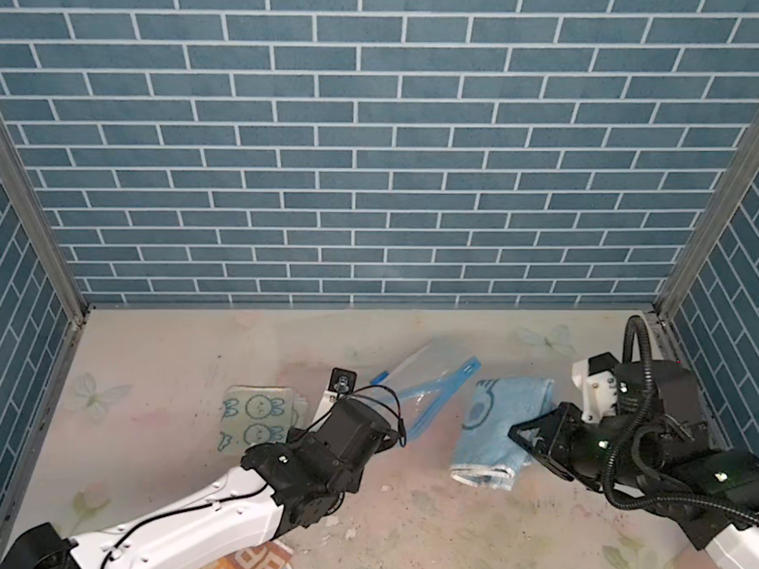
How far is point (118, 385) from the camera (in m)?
1.116
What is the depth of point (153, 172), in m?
1.040
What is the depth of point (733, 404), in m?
1.074
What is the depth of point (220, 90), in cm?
93.2
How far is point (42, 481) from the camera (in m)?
1.002
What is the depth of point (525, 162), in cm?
102.3
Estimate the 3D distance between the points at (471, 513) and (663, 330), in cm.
62.5
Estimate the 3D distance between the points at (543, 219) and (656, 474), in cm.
67.1
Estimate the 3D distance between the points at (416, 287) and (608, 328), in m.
0.390
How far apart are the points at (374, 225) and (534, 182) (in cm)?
28.5
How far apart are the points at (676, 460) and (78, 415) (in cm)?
92.7
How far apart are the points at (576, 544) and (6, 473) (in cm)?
92.4
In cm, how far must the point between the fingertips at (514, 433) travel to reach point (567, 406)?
11.3
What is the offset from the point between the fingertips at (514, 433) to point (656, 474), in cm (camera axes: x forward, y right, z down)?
-20.6, 7.1, 1.3
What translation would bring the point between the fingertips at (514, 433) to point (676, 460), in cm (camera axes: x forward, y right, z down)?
-19.9, 9.2, 0.1
